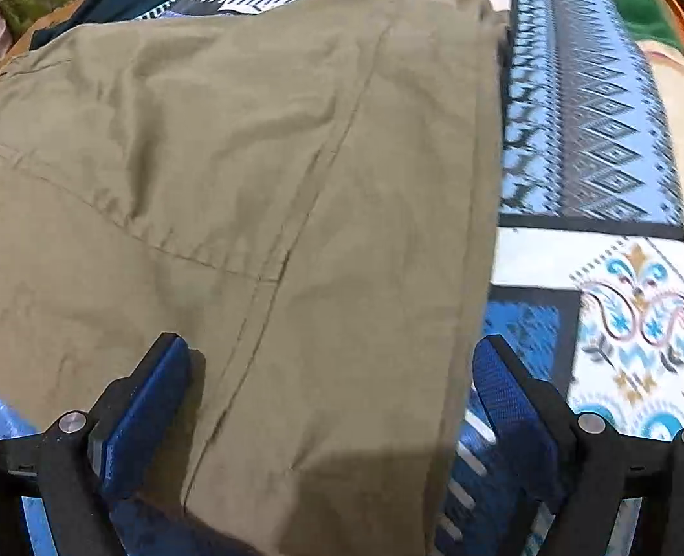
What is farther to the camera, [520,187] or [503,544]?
[520,187]

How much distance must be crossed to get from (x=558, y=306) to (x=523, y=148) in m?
0.077

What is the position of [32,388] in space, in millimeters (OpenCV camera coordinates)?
(-101, 40, 100)

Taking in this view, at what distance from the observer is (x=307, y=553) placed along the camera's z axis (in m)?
0.088

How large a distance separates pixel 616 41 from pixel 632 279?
6.48 inches

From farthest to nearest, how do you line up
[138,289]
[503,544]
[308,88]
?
[308,88], [138,289], [503,544]

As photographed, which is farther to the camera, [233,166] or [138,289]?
[233,166]

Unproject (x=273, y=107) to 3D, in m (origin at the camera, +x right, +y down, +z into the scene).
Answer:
(-0.031, -0.077, 0.167)

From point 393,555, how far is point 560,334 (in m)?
0.082

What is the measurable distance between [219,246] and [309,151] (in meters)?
0.053

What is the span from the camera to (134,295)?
123mm

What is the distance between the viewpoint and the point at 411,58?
17.9 centimetres

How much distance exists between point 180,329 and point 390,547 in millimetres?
90

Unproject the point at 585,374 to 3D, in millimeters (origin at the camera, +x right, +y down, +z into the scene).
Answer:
(73, 31, 102)

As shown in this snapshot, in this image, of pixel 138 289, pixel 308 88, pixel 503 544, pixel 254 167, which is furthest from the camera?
pixel 308 88

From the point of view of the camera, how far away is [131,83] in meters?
0.168

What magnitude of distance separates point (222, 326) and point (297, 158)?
0.073 meters

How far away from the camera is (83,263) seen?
0.125 meters

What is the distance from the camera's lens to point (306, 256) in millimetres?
132

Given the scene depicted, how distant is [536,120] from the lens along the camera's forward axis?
0.161 m

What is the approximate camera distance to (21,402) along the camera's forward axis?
0.097 m

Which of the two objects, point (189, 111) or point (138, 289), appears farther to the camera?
point (189, 111)

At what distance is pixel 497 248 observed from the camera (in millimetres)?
141
